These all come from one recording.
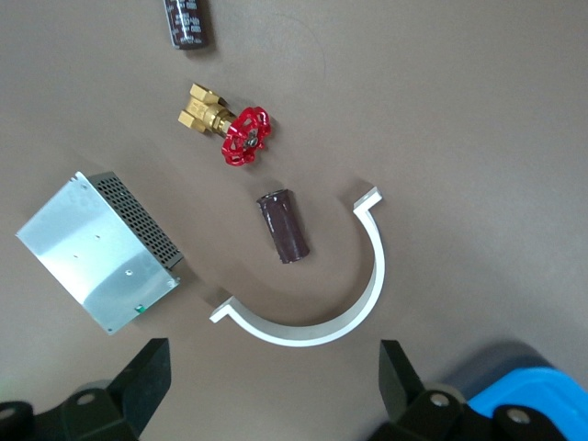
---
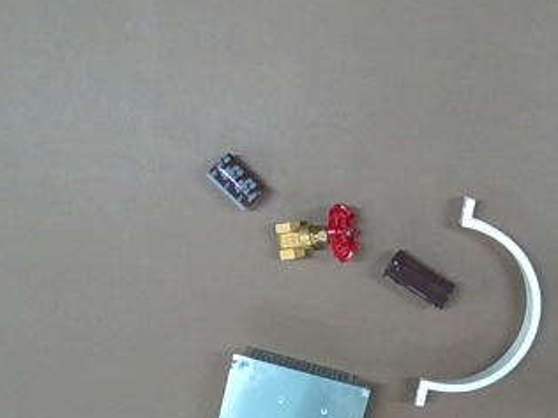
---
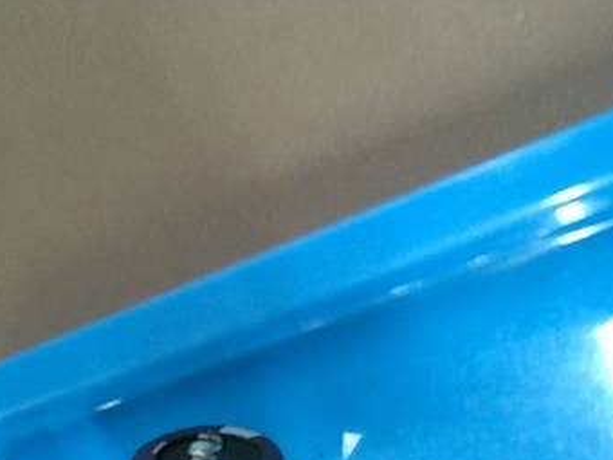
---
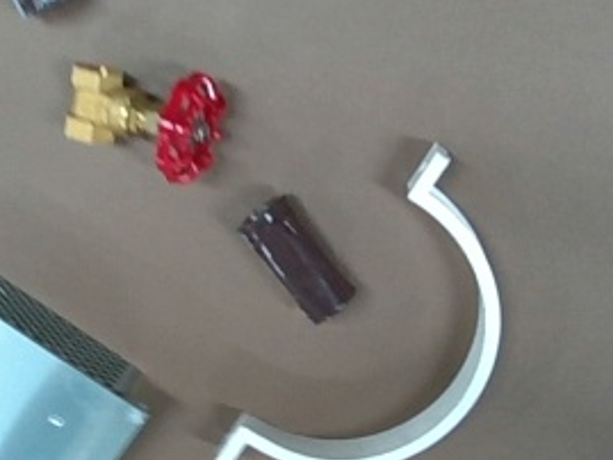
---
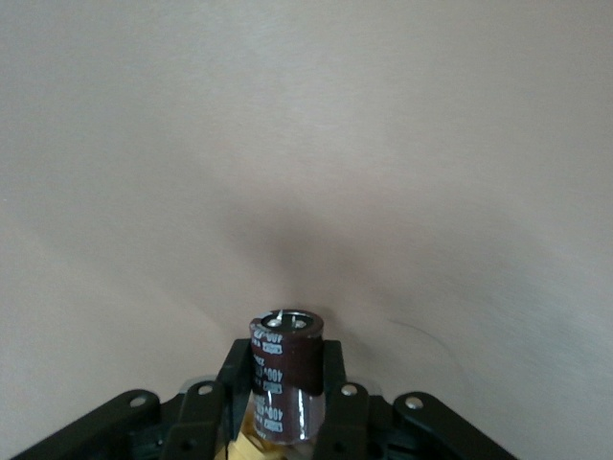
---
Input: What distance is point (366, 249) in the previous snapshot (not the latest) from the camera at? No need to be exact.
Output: 0.45 m
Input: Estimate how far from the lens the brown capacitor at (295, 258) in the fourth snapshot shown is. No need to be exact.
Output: 0.43 m
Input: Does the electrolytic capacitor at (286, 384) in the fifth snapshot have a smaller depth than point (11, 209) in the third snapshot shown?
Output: yep
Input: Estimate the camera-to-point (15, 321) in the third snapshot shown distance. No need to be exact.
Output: 0.19 m
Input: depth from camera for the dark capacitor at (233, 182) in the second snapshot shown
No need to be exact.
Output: 0.63 m
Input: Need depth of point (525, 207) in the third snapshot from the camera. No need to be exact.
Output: 0.14 m
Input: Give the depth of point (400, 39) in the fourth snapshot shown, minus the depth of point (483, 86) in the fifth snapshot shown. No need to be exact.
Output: 0.27 m
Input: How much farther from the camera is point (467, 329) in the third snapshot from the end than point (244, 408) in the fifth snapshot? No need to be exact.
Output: 0.03 m
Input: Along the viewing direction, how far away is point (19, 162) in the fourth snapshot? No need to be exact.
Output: 0.45 m
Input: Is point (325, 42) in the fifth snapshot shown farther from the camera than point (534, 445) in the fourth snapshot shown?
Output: nope
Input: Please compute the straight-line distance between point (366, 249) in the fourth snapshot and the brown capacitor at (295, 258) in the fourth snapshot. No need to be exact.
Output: 0.04 m
